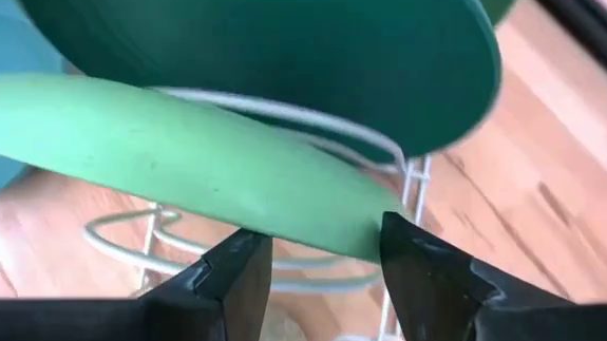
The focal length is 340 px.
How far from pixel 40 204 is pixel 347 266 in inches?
13.62

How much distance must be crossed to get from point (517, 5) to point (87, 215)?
47.7cm

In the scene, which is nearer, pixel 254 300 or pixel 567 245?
pixel 254 300

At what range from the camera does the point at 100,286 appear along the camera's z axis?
1.158ft

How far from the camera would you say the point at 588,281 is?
0.28m

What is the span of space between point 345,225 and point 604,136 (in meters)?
0.32

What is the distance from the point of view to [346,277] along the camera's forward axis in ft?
1.02

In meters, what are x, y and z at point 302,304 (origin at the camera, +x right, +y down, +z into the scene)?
(-0.001, 0.126, 0.320)

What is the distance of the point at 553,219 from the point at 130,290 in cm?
40.5

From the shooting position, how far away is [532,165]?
0.30 metres

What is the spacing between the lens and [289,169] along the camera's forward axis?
3.65 inches

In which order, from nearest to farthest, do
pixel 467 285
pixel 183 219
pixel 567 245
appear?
pixel 467 285
pixel 567 245
pixel 183 219

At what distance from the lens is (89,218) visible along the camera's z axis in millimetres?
363

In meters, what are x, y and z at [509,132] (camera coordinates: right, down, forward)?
(0.182, -0.034, 0.305)

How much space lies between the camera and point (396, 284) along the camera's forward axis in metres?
0.10

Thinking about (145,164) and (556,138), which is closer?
(145,164)

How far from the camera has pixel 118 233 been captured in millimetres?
356

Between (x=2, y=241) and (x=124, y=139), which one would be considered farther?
(x=2, y=241)

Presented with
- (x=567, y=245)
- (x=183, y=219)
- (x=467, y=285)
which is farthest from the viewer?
(x=183, y=219)

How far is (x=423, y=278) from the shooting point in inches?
3.12

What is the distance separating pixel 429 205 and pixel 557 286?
4.80 inches

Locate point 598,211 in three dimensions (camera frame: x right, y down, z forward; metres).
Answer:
(0.246, 0.034, 0.289)

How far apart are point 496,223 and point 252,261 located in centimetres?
28.9
